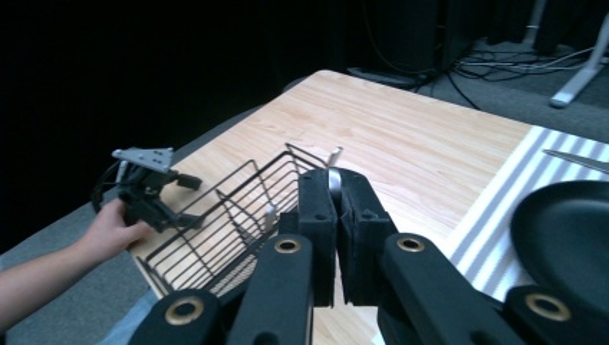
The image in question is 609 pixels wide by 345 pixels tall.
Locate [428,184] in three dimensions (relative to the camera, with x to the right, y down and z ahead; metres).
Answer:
(0.191, 0.017, 0.474)

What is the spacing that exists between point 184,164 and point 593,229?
645 millimetres

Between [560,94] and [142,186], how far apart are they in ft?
6.023

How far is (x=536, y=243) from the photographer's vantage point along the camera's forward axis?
0.365m

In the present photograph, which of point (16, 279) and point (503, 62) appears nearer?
point (16, 279)

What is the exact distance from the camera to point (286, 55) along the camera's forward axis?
1717 millimetres

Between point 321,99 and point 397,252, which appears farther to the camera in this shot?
point 321,99

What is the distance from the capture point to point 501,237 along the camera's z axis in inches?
15.36

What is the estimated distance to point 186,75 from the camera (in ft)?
4.704

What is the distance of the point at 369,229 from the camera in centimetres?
7.6

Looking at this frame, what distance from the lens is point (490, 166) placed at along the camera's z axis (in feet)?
1.563

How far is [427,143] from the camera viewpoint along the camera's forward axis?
539 millimetres

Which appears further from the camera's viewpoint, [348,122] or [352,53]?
[352,53]

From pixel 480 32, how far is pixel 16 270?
232.3 cm

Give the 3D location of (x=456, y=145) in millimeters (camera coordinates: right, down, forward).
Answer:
(257, -46, 522)

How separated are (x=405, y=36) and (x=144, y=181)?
156.3cm

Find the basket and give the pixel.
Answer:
(229, 216)

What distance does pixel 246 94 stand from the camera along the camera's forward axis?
169.3 cm
